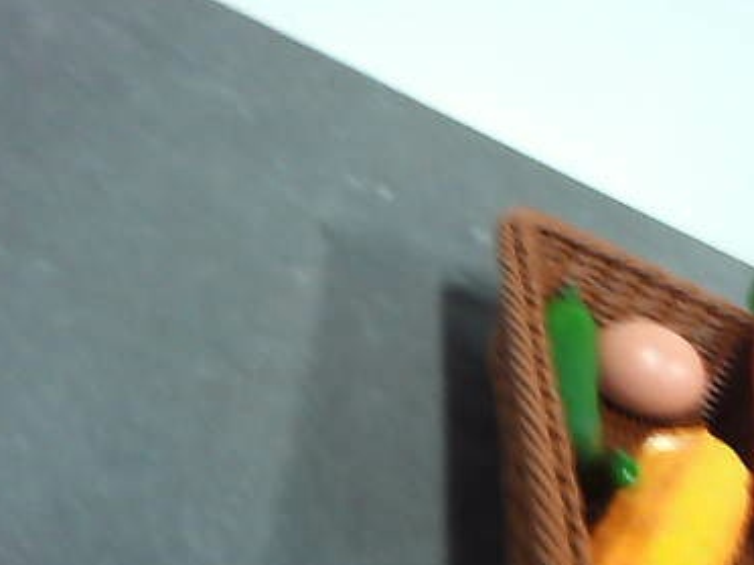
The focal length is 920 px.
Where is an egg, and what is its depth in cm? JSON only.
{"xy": [649, 369], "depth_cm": 43.8}
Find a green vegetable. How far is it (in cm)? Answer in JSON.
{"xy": [568, 323], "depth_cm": 41.1}
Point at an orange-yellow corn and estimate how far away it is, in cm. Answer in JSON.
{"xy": [667, 537], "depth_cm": 29.4}
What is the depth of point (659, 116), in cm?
76.0
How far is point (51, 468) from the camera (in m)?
0.28
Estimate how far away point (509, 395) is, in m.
0.34
